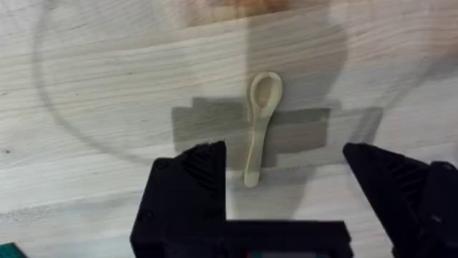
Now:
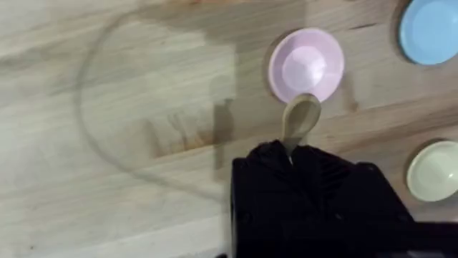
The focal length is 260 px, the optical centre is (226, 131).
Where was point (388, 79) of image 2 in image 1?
out of view
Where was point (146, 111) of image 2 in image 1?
out of view
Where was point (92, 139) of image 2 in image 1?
out of view
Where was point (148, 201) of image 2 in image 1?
[171, 99]
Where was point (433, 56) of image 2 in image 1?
out of view
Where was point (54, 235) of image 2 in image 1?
[36, 138]
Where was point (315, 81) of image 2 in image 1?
out of view
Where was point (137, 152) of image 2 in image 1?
[159, 14]
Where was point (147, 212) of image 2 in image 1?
[169, 115]
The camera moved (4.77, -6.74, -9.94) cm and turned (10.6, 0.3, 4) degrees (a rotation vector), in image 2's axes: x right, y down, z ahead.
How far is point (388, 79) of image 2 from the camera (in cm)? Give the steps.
Match in image 1: out of view, so can't triangulate
Depth by eye: about 29.3 cm
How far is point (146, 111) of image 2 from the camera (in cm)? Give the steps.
Match in image 1: out of view, so can't triangulate
Depth by eye: about 28.2 cm
